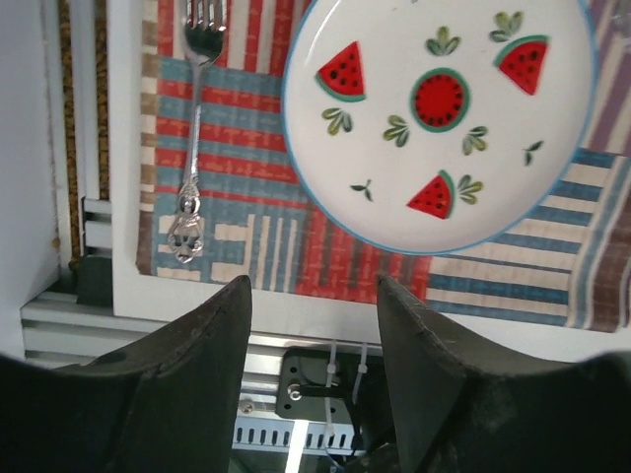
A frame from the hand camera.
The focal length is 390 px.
If one sentence says the silver fork located at <204, 20> is not left of centre and another says the silver fork located at <204, 20> is not right of centre, which sentence is wrong, the second or the first? -> the first
Taking x to grow rightward, would the offset dx = x_centre - x_object for the placemat located at <557, 270> be positive or negative? -> negative
If air were blown at the silver fork located at <204, 20> from the photo's middle outward, which way would the silver fork located at <204, 20> be pushed, right or left? -> left
